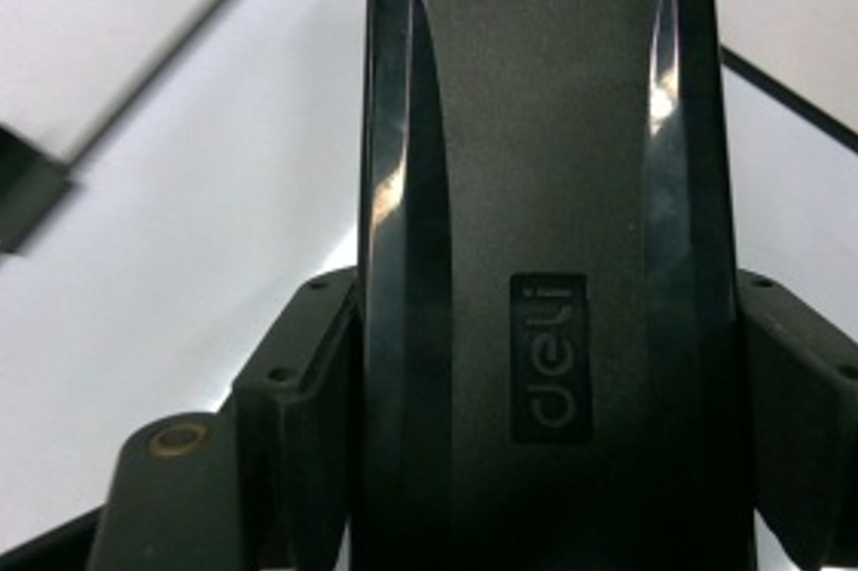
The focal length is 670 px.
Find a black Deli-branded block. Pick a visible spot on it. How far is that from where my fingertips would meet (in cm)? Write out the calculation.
Where the fingertips would meet: at (536, 313), depth: about 11.4 cm
Black Deli-branded block: at (554, 502), depth: about 7.4 cm
Ahead = object depth - fingertip depth = 7.4 - 11.4 = -4.0 cm
Right of the fingertips: about -0.1 cm
Down from the fingertips: about 1.9 cm
Total distance = sqrt(ahead^2 + right^2 + down^2) = sqrt((-4.0)^2 + (-0.1)^2 + 1.9^2) = 4.4 cm
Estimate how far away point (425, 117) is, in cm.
8.1
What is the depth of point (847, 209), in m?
0.116
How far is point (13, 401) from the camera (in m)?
0.111
